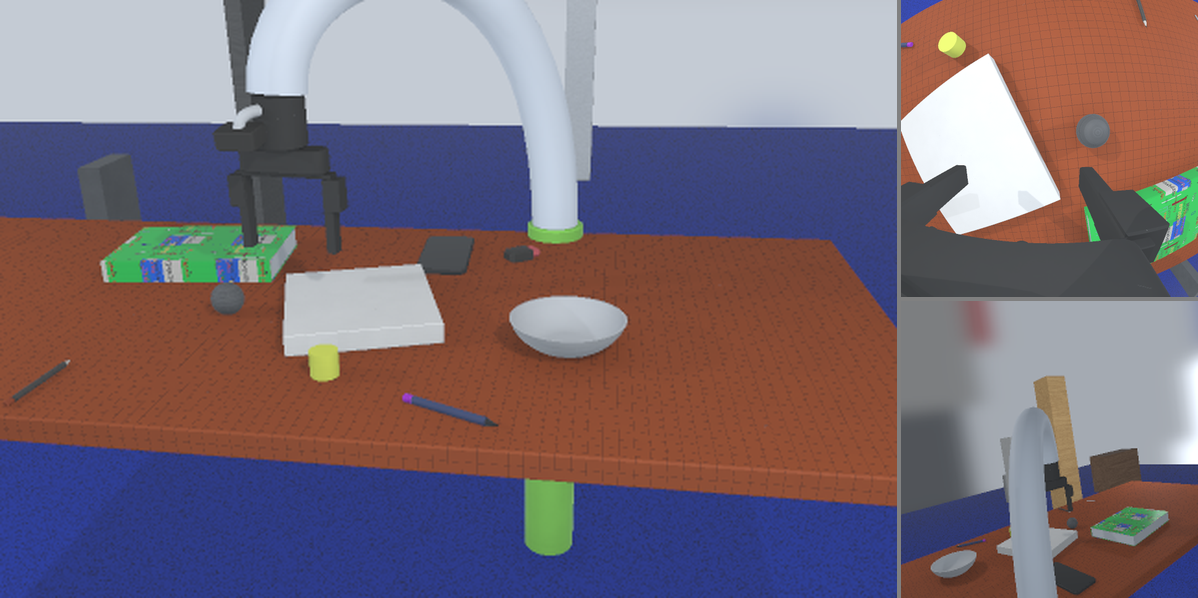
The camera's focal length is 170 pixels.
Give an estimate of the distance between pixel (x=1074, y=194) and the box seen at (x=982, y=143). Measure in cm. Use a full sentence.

A straight line from pixel (x=1074, y=194) to the box seen at (x=982, y=143) would be 14.9 centimeters long.

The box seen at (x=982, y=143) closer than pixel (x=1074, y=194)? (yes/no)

yes

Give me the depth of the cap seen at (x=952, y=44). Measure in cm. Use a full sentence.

The camera is separated from the cap seen at (x=952, y=44) by 17.1 centimeters.

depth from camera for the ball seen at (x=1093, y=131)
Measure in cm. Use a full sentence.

The camera sees the ball seen at (x=1093, y=131) at a depth of 18.3 centimeters.

